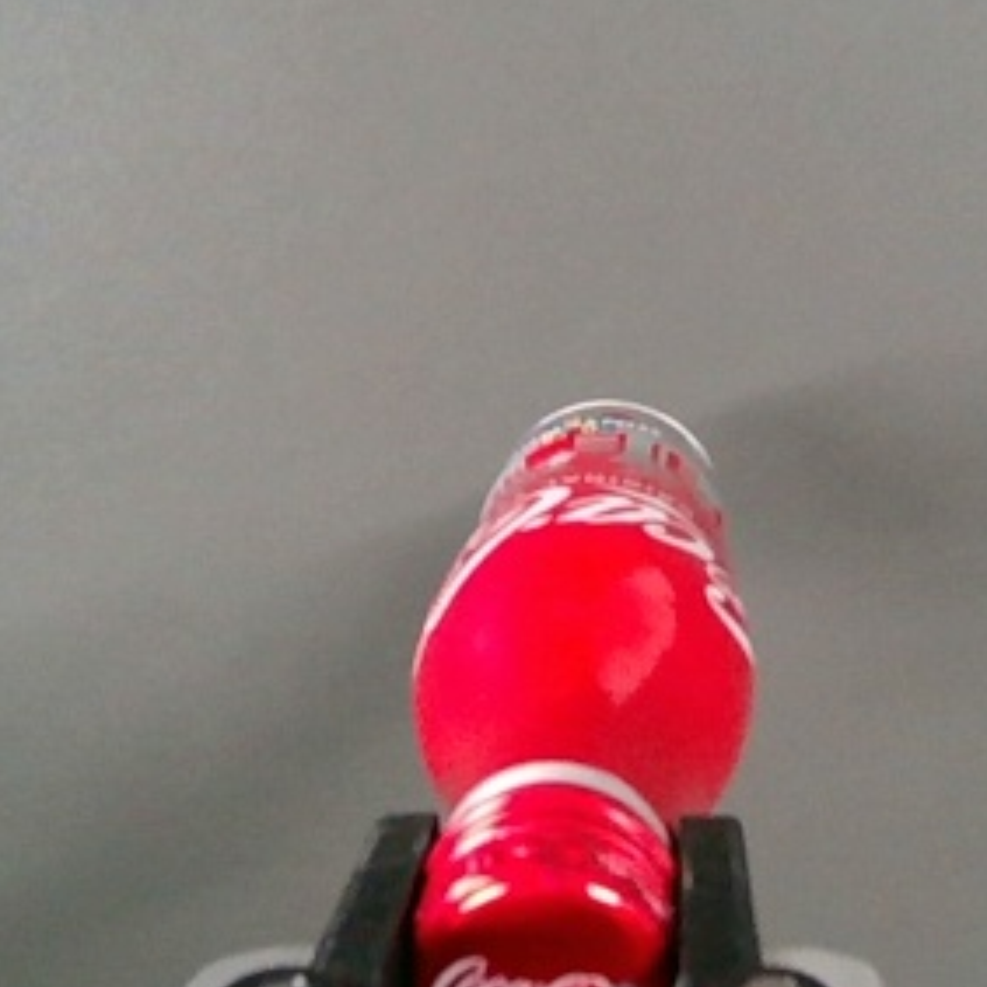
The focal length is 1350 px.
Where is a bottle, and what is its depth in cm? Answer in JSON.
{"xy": [582, 656], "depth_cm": 17.3}
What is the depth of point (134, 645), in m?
0.413
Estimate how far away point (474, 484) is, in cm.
41.2
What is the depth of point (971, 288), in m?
0.411
